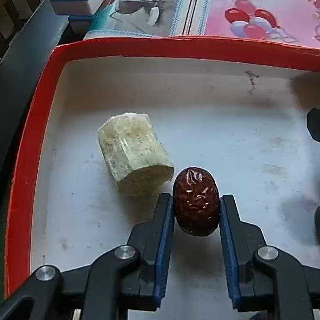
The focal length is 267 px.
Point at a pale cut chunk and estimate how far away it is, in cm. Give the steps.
Pixel: (134, 154)
Endpoints: (107, 168), (162, 143)
Apparent size = sqrt((162 - 107)**2 + (168 - 143)**2) = 60 px
True size ~ 2.9 cm
Distance = focal length * true size / apparent size = 267 * 2.9 / 60 = 12.9 cm
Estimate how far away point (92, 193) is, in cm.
13.8
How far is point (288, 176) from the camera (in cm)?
14.8
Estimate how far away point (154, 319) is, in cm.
11.1
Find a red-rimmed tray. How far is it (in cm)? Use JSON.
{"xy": [27, 152], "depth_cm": 12.1}
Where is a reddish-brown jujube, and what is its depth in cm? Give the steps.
Pixel: (196, 207)
Endpoints: (195, 166), (197, 236)
Apparent size = sqrt((197 - 195)**2 + (236 - 166)**2) = 70 px
True size ~ 3.2 cm
Distance = focal length * true size / apparent size = 267 * 3.2 / 70 = 12.2 cm
